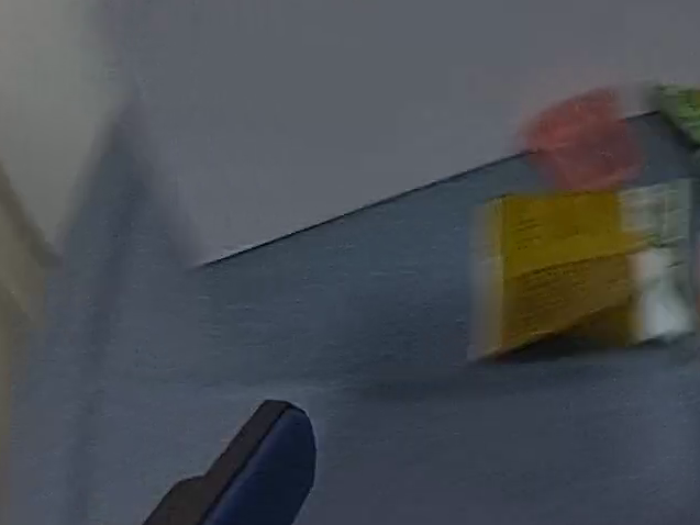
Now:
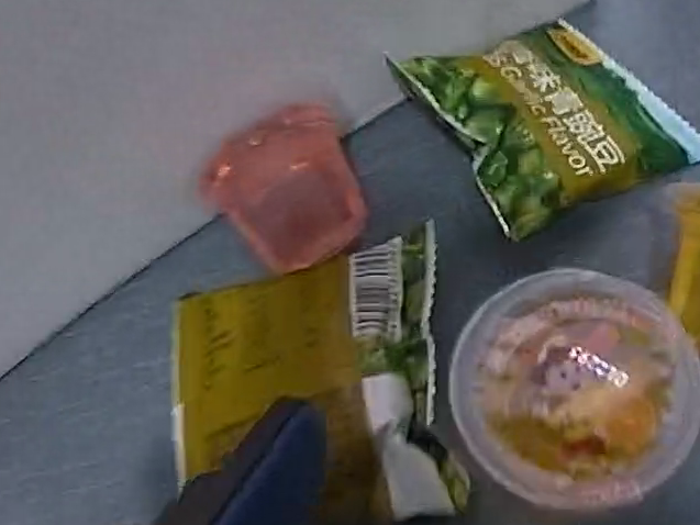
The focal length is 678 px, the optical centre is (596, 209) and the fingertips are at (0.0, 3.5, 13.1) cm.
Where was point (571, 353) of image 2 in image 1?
out of view
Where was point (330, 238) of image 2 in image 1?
[614, 176]
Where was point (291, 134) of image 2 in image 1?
[587, 111]
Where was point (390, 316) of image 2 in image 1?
[657, 222]
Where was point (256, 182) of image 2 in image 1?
[563, 135]
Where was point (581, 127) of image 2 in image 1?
out of view
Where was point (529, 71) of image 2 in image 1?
out of view
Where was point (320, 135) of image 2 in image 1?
[606, 116]
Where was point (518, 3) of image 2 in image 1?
out of view
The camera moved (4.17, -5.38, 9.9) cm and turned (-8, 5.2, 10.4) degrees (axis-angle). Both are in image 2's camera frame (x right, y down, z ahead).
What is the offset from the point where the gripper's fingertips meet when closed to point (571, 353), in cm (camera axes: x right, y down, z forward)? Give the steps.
In image 1: out of view, so can't triangulate
Depth: about 12.3 cm
Right of the camera = (x - centre x) * depth / focal length = (571 - 596) * 12.3 / 678 = -0.5 cm
Down from the camera = (y - centre y) * depth / focal length = (353 - 209) * 12.3 / 678 = 2.6 cm
From the fingertips = (right, down, depth) - fingertips = (-0.5, 2.6, 12.3) - (0.0, 3.5, 13.1) = (-0.5, -0.9, -0.8) cm
Between the fingers? yes
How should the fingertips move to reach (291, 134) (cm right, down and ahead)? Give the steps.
In image 1: (587, 111)
Lens distortion: too large to triangulate
Depth: about 14.9 cm
Right of the camera: about -7.2 cm
Down from the camera: about -1.8 cm
From the fingertips = (right, down, depth) - fingertips = (-7.2, -1.8, 14.9) - (0.0, 3.5, 13.1) = (-7.2, -5.3, 1.8) cm
Between the fingers? no
